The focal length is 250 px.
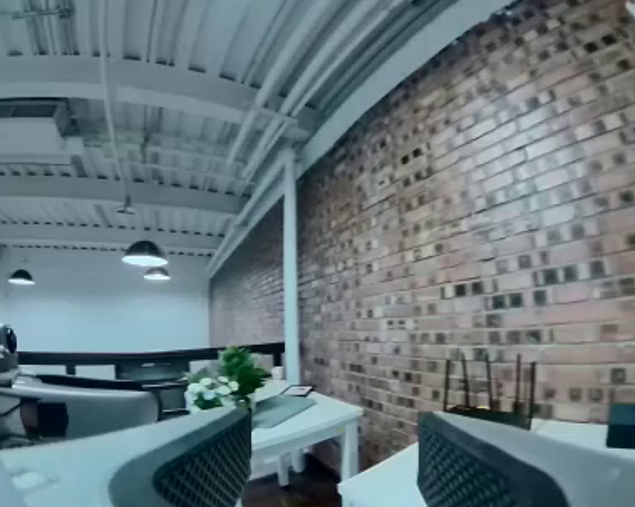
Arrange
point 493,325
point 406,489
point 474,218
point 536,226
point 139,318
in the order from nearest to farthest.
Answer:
point 406,489
point 536,226
point 493,325
point 474,218
point 139,318

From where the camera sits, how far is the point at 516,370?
637 mm

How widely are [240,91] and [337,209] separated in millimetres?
1174

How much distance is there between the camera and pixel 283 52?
4.101 feet

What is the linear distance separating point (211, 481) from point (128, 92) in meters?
2.15

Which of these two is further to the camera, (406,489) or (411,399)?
(411,399)

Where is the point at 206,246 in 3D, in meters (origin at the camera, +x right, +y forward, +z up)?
(-1.912, 4.262, 0.141)

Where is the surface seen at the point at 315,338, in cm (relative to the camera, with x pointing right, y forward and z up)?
(-1.5, 167.7, -58.5)

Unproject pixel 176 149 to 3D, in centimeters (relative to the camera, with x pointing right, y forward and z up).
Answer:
(-129.5, 216.4, 97.9)

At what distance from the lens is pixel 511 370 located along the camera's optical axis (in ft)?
2.13

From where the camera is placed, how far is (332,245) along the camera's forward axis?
5.340 ft

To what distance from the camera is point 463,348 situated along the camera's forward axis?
81.9 cm

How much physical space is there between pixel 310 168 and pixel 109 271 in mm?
4004

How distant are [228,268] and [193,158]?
188.2 centimetres

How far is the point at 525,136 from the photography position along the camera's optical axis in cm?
71.1

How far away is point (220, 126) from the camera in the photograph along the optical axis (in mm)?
2157

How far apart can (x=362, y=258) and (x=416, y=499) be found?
112.6cm

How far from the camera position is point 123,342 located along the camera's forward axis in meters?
3.57

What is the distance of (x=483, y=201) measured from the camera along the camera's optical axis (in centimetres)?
83.7

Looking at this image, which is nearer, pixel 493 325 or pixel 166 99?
pixel 493 325

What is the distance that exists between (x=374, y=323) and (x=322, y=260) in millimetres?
620

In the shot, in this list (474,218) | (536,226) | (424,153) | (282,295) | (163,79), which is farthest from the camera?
(282,295)
